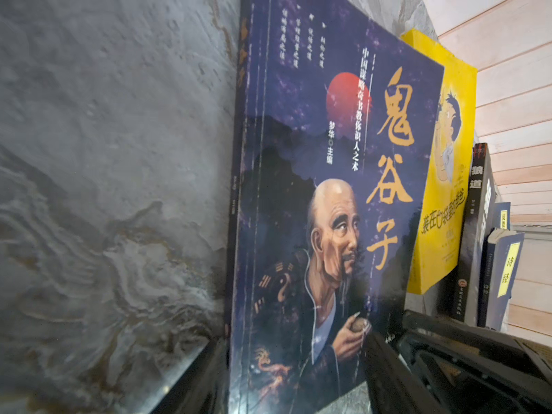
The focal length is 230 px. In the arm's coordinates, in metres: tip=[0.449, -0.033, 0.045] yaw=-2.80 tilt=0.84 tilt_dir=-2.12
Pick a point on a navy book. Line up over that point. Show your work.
Navy book: pixel (503, 249)
Where the gripper would land: (276, 330)
Gap right in the image ≈ 0.397 m
Gap up in the image ≈ 0.002 m
Image right, in the arm's axes = (cos(yaw), sin(yaw)) = (cos(-2.80), sin(-2.80)) = (-0.942, -0.335)
Image up, in the arm's axes = (-sin(yaw), cos(yaw)) = (0.335, -0.942)
Move = gap right × image right + gap up × image up = 0.397 × (-0.942, -0.335) + 0.002 × (0.335, -0.942) = (-0.373, -0.135) m
Target = tip + move = (0.449, -0.033) + (-0.373, -0.135) = (0.076, -0.168) m
Length of the move = √((-0.373)² + (-0.135)²) = 0.397 m
Lined up before the move (within 0.02 m)? 0.397 ≥ 0.02, so no
